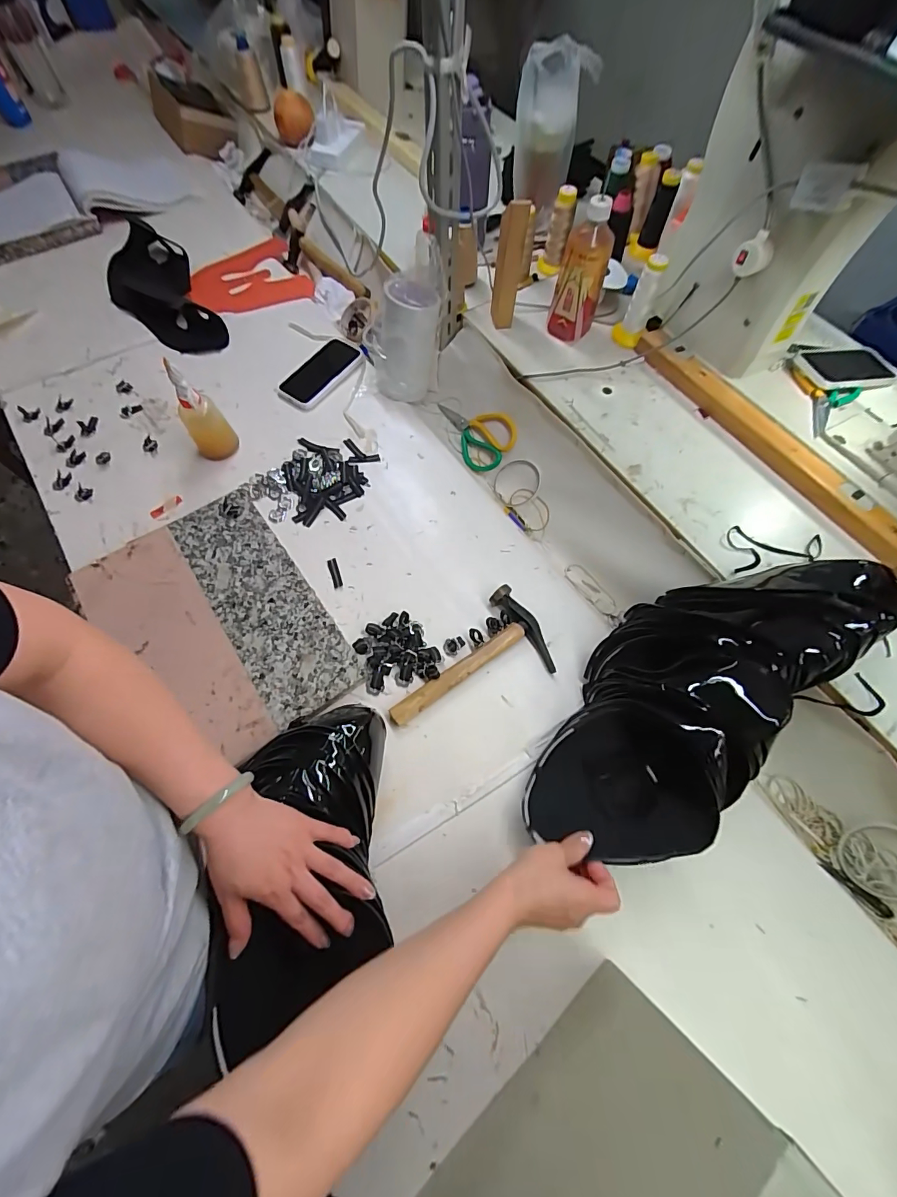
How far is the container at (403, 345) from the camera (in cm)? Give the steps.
Edges: (414, 272), (398, 401)
Actual span ≈ 22.6 cm
Span in pixels = √((414 − 398)² + (401 − 272)²) = 130 px
Focal length ≈ 450 px
Depth = focal length × actual span ÷ span in pixels = 450 × 22.6 ÷ 130 = 78.2 cm
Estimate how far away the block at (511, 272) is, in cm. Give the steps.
Edges: (519, 200), (497, 329)
Actual span ≈ 20.6 cm
Span in pixels = √((519 − 497)² + (329 − 200)²) = 131 px
Depth = focal length × actual span ÷ span in pixels = 450 × 20.6 ÷ 131 = 70.8 cm
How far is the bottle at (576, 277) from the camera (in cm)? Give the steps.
Edges: (602, 194), (564, 342)
Actual span ≈ 23.8 cm
Span in pixels = √((602 − 564)² + (342 − 194)²) = 153 px
Depth = focal length × actual span ÷ span in pixels = 450 × 23.8 ÷ 153 = 70.0 cm
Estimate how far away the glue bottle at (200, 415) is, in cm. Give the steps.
Edges: (163, 357), (227, 459)
Actual span ≈ 19.1 cm
Span in pixels = √((227 − 163)² + (459 − 357)²) = 120 px
Depth = focal length × actual span ÷ span in pixels = 450 × 19.1 ÷ 120 = 71.6 cm
